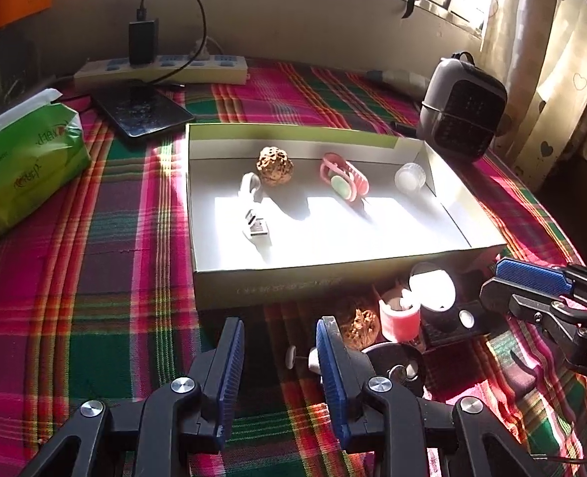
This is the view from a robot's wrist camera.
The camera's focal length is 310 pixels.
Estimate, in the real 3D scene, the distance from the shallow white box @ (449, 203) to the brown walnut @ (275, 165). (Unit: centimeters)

17.7

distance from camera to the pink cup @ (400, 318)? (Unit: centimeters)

14.2

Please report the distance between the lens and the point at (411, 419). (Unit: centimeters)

6.2

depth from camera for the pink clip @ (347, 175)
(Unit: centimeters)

26.0

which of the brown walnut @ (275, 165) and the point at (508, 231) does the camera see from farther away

point at (508, 231)

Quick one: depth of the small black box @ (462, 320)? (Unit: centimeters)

16.8

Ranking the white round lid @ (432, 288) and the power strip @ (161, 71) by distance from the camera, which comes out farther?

power strip

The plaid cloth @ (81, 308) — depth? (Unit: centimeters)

14.2

